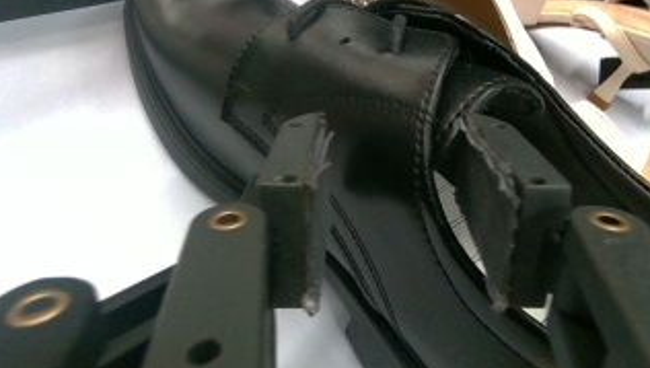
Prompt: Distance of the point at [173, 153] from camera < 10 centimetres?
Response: no

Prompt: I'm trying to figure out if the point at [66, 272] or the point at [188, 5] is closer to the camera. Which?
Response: the point at [66, 272]

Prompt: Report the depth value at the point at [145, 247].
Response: 17.6 centimetres

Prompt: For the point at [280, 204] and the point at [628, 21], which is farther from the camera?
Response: the point at [628, 21]

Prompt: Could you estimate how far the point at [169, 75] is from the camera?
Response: 18.5 centimetres

